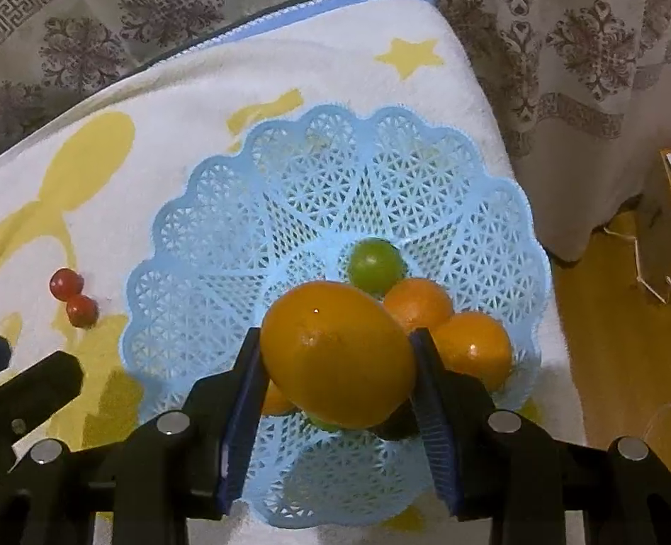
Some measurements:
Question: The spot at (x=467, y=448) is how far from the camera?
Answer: 76mm

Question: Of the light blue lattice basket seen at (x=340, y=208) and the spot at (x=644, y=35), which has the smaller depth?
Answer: The light blue lattice basket seen at (x=340, y=208)

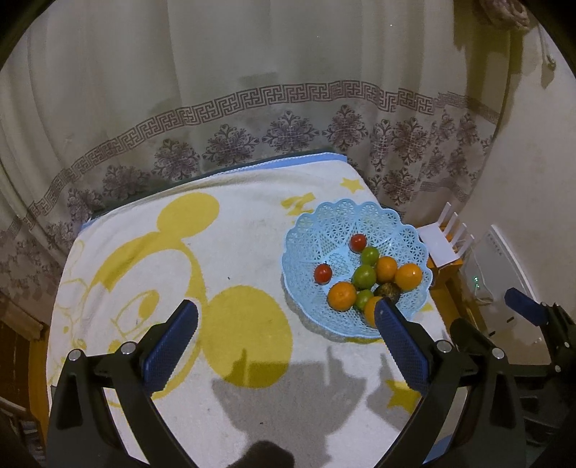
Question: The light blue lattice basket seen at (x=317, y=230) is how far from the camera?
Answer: 345mm

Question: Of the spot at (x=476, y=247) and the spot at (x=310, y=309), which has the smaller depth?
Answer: The spot at (x=310, y=309)

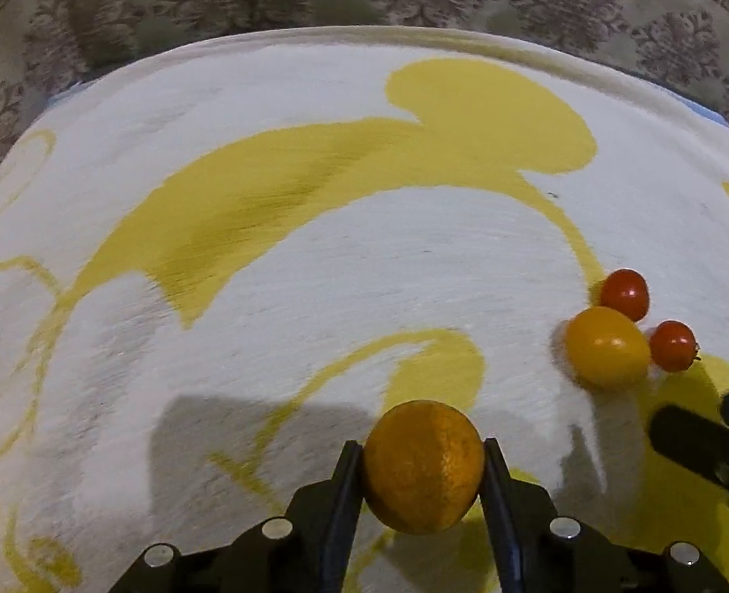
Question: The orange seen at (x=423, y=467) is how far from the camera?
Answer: 95mm

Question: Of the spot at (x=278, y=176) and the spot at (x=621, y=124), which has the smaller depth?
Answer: The spot at (x=278, y=176)

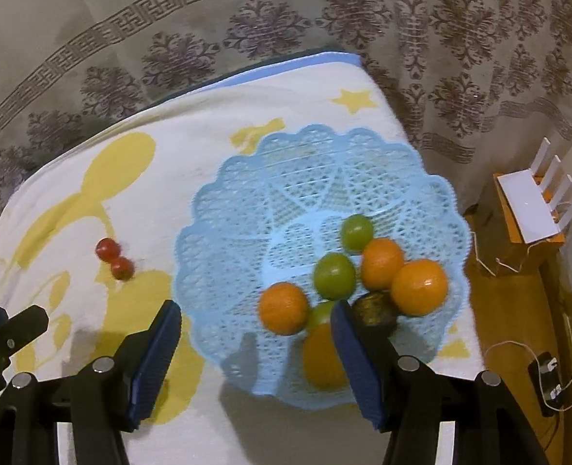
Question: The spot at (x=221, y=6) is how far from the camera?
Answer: 351mm

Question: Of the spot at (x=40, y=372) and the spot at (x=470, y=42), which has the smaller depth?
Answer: The spot at (x=40, y=372)

